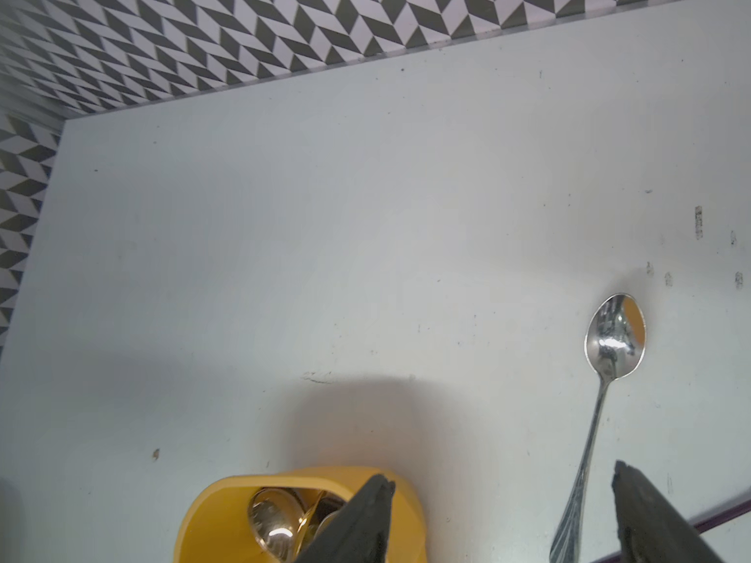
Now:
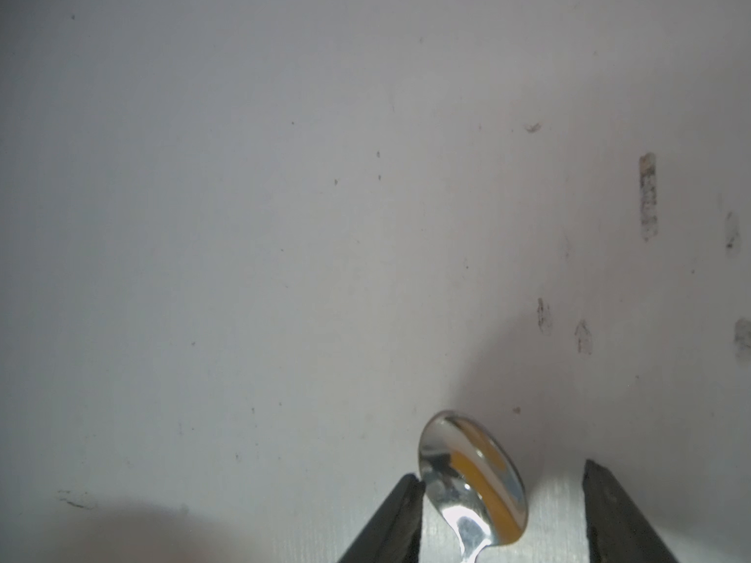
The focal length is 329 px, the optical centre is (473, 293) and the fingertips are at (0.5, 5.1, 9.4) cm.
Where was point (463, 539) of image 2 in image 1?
[601, 377]
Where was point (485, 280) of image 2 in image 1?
[620, 253]
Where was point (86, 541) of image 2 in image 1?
[323, 404]
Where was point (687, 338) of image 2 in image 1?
[714, 280]
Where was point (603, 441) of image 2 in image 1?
[676, 326]
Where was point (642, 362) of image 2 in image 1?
[695, 290]
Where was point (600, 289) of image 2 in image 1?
[677, 259]
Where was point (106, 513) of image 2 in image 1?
[344, 384]
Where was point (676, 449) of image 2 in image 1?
[710, 327]
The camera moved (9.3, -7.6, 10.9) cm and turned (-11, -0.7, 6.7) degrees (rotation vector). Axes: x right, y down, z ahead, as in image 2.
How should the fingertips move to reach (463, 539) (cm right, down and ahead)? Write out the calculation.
In image 1: (601, 377)
Lens distortion: small
Corrected for the turn = (601, 377) rotated by (11, 0.7, -6.7) degrees = (607, 297)
Disparity in y = 297 - 539 = -242 px
Pixels from centre = 297 - 293 = 4 px
Depth = (focal length × move down - pixels from centre × move ahead) / disparity = (329 × (-7.6) - 4 × 10.9) / (-242) = (-2500.4 - 43.6) / (-242) = -2544 / (-242) = 10.5 cm
Right of the camera ≈ -0.4 cm
Down from the camera ≈ 7.3 cm
From the fingertips = (right, down, depth) - fingertips = (-0.4, 7.3, 10.5) - (0.5, 5.1, 9.4) = (-0.9, 2.2, 1.1) cm
Between the fingers? no
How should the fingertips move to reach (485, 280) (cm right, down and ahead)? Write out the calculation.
In image 1: (620, 253)
Lens distortion: small
Corrected for the turn = (620, 253) rotated by (11, 0.7, -6.7) degrees = (622, 168)
Disparity in x = 622 - 485 = 137 px
Pixels from centre = 622 - 473 = 149 px
Depth = (focal length × move right - pixels from centre × move ahead) / disparity = (329 × 9.3 - 149 × 10.9) / 137 = (3059.7 - 1624.1) / 137 = 1435.6 / 137 = 10.5 cm
Right of the camera = (x - centre x) × depth / focal length = (485 - 473) × 10.5 / 329 = 0.4 cm
Down from the camera = (y - centre y) × depth / focal length = (280 - 293) × 10.5 / 329 = -0.4 cm
From the fingertips = (right, down, depth) - fingertips = (0.4, -0.4, 10.5) - (0.5, 5.1, 9.4) = (-0.1, -5.5, 1.1) cm
Between the fingers? no
